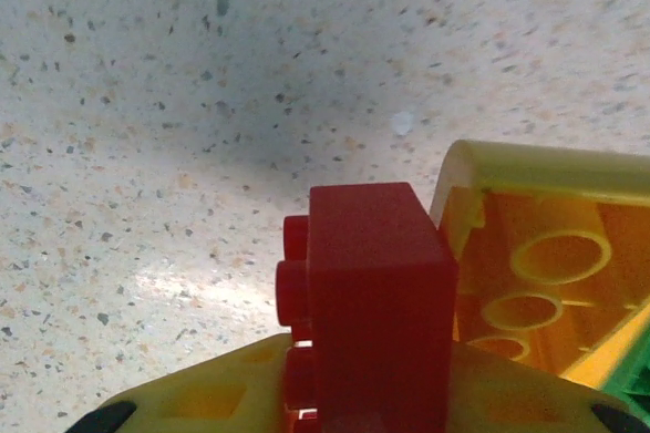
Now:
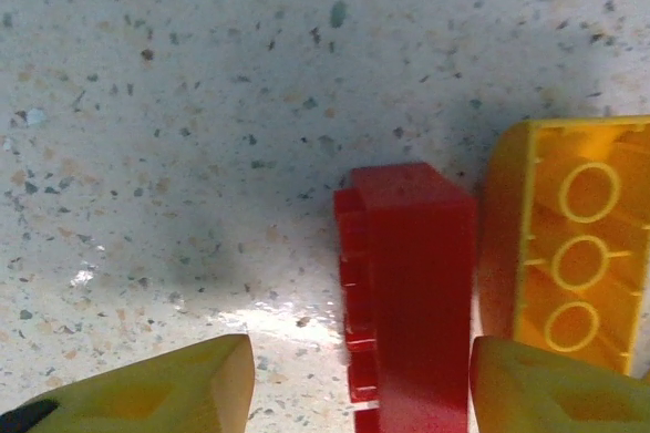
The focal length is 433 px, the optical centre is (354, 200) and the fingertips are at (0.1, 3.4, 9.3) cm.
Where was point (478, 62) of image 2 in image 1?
[339, 41]
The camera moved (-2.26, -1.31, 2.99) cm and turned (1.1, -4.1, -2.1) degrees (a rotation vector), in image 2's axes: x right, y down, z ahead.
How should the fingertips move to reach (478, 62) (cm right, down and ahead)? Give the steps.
Match in image 1: (339, 41)
Lens distortion: small
With the camera's turn undone = (339, 41) rotated by (-1.1, 4.1, 2.1) degrees = (376, 50)
Parallax in x = 376 - 478 = -102 px
Pixels from centre = 376 - 354 = 22 px
Depth = (focal length · move right - pixels from centre · move ahead) / parallax = (433 · (-2.26) - 22 · 2.99) / (-102) = (-978.58 - 65.78) / (-102) = -1044.36 / (-102) = 10.2 cm
Right of the camera = (x - centre x) · depth / focal length = (478 - 354) · 10.2 / 433 = 2.9 cm
Down from the camera = (y - centre y) · depth / focal length = (62 - 200) · 10.2 / 433 = -3.3 cm
From the fingertips = (right, down, depth) - fingertips = (2.9, -3.3, 10.2) - (0.1, 3.4, 9.3) = (2.8, -6.7, 0.9) cm
Would closing now pinch that exact spot? no
